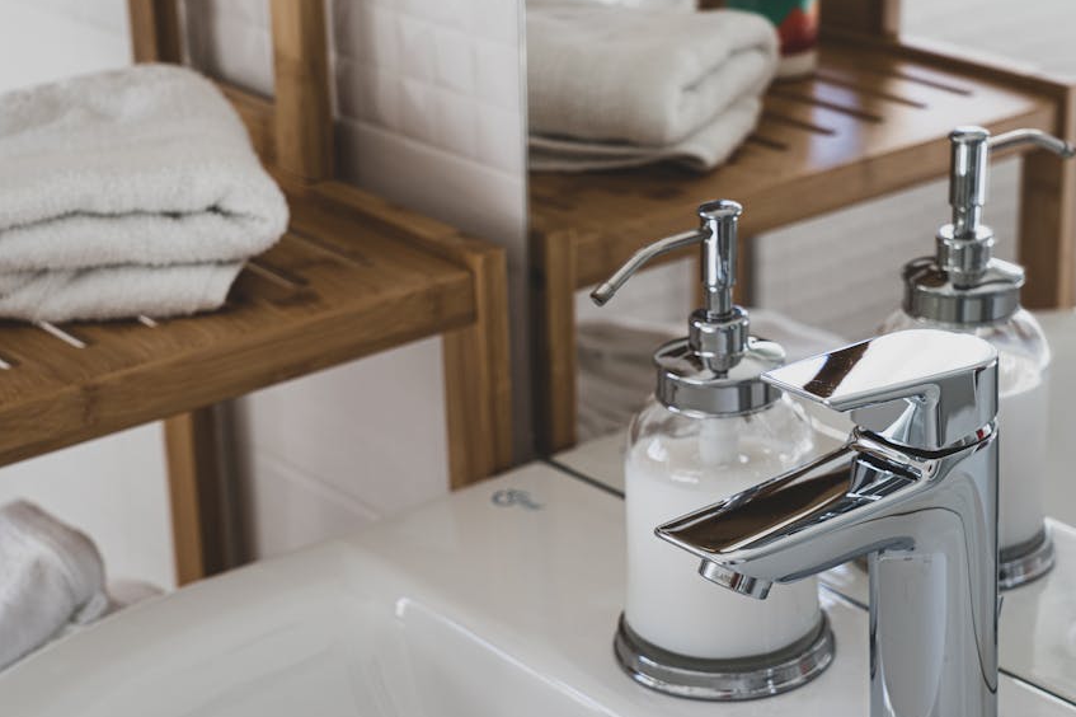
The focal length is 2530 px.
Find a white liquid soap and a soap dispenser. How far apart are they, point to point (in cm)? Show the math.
White liquid soap: at (675, 571), depth ≈ 93.4 cm
Soap dispenser: at (698, 471), depth ≈ 93.1 cm
Offset in the image plane ≈ 3.8 cm
Depth offset = 93.4 − 93.1 = 0.3 cm
Total distance = √(offset in the image plane² + depth offset²) = √(3.8² + 0.3²) = 3.8 cm
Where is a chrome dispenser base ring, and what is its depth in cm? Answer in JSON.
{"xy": [726, 673], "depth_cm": 93.7}
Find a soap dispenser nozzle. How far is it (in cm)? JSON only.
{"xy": [709, 327], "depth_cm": 90.7}
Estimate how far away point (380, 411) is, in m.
1.265
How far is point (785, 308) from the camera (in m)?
1.077
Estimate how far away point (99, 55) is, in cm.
135.3
